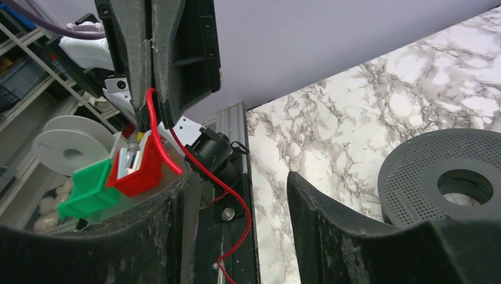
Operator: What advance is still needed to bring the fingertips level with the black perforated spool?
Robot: 13.3 centimetres.
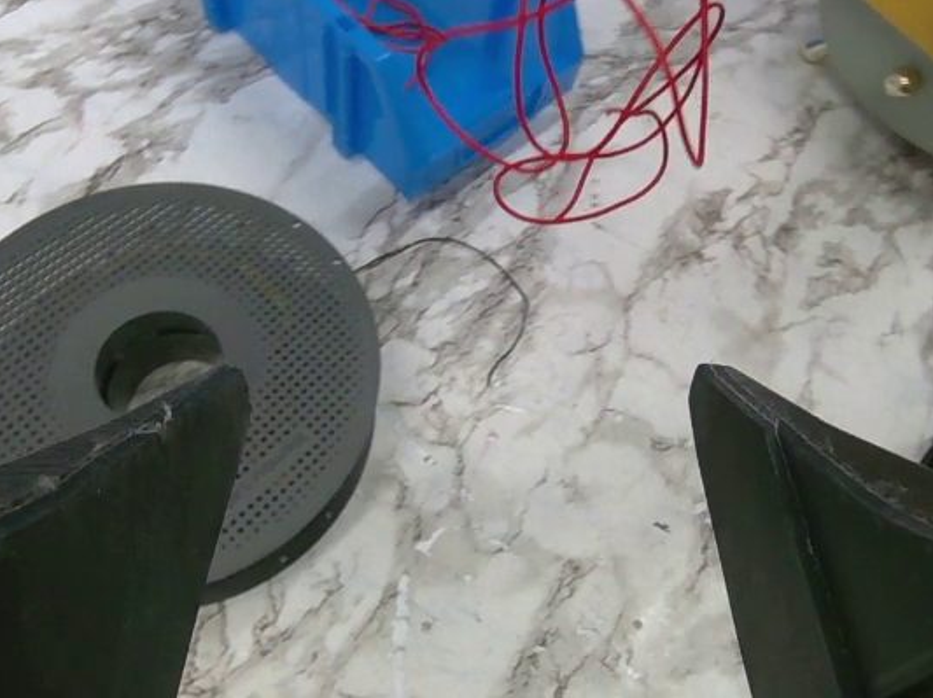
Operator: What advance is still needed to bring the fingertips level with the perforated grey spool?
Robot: 15.6 centimetres.
